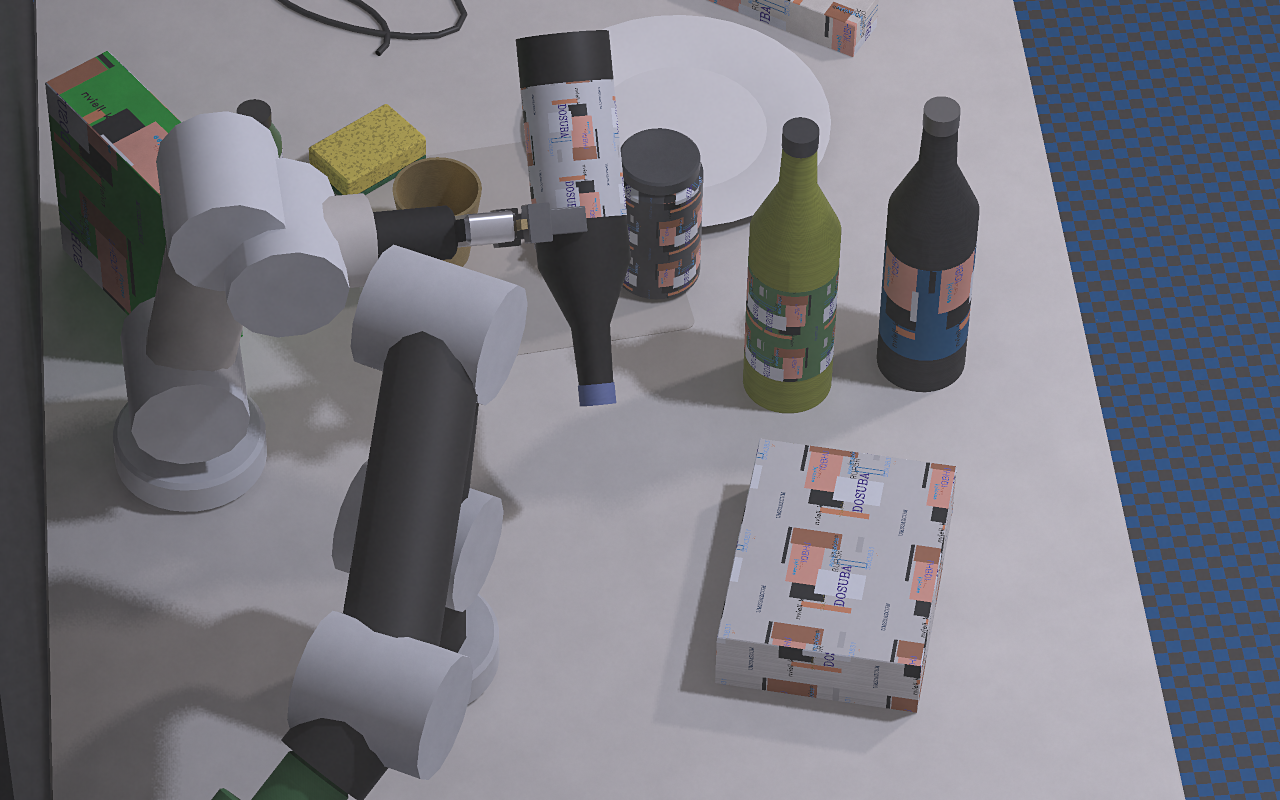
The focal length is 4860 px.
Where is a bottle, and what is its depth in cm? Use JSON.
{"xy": [792, 283], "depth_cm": 400.0}
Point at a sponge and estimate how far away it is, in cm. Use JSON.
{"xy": [368, 152], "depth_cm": 427.9}
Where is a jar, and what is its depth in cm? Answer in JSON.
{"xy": [662, 212], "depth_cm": 411.7}
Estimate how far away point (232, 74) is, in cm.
438.4
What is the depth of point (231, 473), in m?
4.021
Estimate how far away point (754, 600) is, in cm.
390.5
